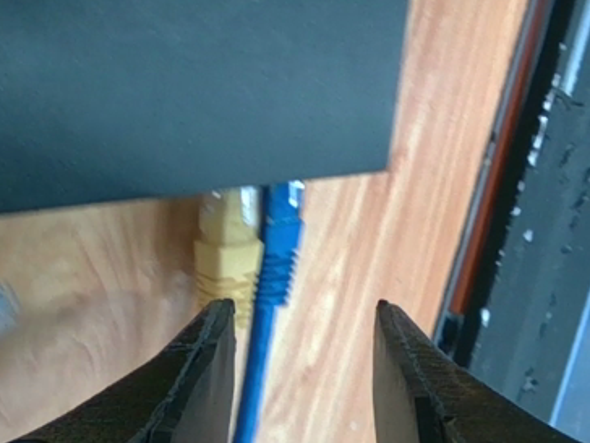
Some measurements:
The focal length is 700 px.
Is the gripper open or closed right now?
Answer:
It's open.
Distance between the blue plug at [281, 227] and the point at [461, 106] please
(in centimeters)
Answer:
11.2
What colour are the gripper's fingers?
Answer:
Black.
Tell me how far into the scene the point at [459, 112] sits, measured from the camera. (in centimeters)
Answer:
25.1
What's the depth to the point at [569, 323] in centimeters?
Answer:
37.7
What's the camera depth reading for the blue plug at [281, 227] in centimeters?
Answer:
16.7
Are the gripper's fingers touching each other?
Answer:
No, they're apart.
